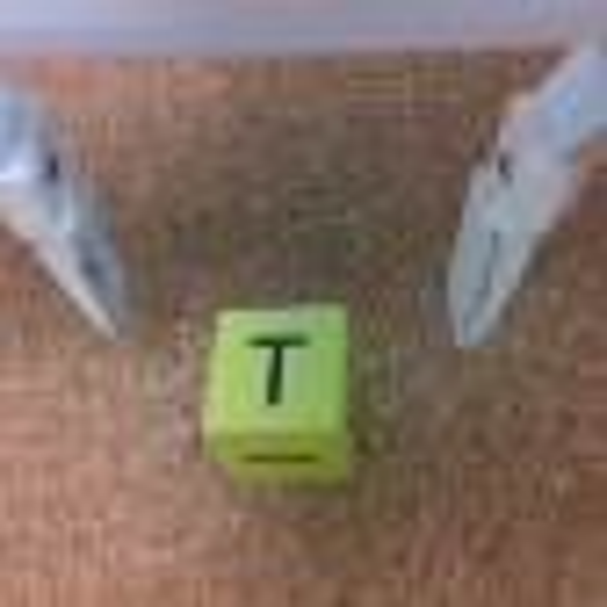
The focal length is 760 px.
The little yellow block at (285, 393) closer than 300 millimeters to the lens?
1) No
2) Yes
2)
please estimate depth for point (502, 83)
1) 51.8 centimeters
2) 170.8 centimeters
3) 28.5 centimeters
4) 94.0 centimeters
3)
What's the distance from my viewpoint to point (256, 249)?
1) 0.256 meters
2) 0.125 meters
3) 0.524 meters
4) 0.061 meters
1)
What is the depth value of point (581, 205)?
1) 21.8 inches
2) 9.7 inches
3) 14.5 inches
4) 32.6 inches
2)
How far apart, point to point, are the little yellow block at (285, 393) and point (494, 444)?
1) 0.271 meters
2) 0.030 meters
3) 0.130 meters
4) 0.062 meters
4)
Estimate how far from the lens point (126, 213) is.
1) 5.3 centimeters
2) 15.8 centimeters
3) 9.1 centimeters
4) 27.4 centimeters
4)
